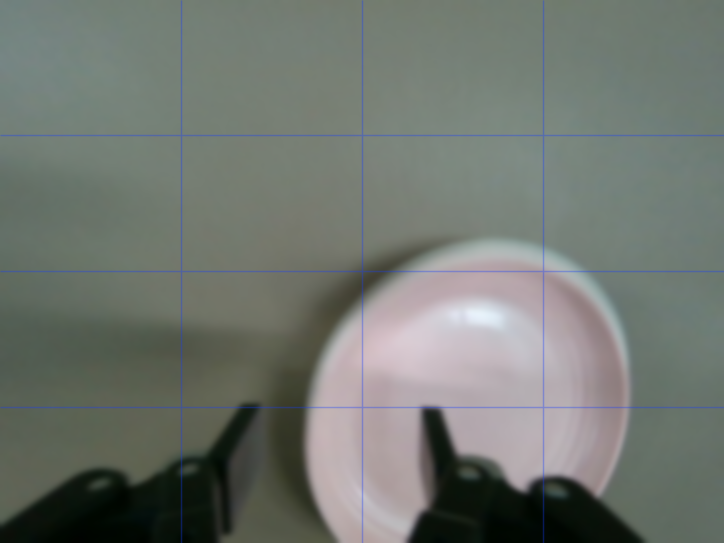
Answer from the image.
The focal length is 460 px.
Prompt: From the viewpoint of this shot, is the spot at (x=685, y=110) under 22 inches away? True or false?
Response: true

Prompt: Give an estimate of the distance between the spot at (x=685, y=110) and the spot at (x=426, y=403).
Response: approx 9.1 inches

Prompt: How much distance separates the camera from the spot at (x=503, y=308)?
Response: 9.8 inches.

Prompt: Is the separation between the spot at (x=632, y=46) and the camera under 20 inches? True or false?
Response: true

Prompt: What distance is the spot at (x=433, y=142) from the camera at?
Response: 9.7 inches from the camera.

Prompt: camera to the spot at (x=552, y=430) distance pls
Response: 10.5 inches, roughly.

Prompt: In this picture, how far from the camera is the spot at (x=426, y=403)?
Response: Approximately 10.0 inches.

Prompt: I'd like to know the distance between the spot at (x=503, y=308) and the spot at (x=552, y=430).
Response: Approximately 3.3 inches.

